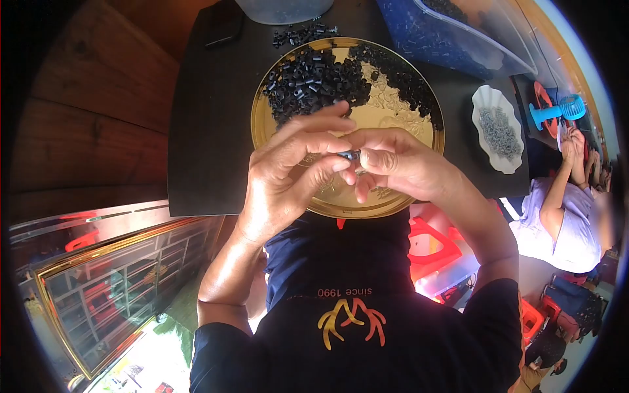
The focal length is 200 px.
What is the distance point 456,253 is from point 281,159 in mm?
709

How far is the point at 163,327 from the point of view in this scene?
1.860 feet

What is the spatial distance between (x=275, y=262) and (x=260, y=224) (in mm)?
293

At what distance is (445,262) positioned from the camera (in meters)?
0.584

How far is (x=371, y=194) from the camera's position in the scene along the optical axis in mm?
285

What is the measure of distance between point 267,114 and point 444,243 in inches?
29.42

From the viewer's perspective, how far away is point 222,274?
0.823 ft

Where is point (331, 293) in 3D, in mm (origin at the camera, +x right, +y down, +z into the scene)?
(22, 134, 283)

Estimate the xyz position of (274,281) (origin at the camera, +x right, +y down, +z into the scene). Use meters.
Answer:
(-0.093, 0.166, 0.405)

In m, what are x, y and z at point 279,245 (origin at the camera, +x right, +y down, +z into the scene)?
(-0.091, 0.099, 0.468)

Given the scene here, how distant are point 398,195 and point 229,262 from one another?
25.6 centimetres

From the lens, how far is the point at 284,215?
182mm

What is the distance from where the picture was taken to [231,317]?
0.837 feet

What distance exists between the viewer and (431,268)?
1.935ft

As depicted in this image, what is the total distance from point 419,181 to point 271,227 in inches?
6.07

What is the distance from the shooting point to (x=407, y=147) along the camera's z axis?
187 millimetres

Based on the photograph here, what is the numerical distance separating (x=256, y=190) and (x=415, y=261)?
608mm

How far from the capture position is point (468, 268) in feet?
1.760
